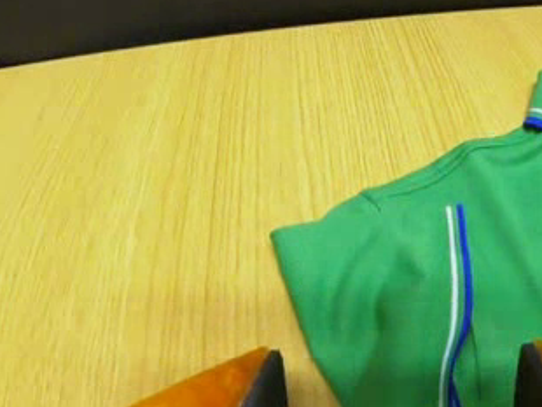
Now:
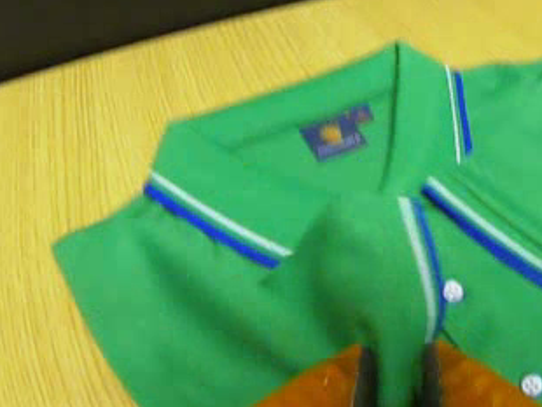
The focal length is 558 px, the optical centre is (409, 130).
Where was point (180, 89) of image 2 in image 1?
[528, 51]
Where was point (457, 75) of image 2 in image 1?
out of view
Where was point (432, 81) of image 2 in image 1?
out of view
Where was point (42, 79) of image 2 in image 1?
[380, 23]
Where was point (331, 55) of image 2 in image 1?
out of view
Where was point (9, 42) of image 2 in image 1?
out of view
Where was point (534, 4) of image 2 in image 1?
out of view
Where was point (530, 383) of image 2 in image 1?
out of view
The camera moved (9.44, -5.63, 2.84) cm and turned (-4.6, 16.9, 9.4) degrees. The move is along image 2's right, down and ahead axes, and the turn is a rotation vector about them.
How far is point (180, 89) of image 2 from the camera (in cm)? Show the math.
In image 1: (528, 51)
Lens distortion: too large to triangulate
Depth by eye ≈ 29.4 cm
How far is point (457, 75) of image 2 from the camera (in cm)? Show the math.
In image 1: out of view, so can't triangulate
Depth by eye ≈ 30.7 cm
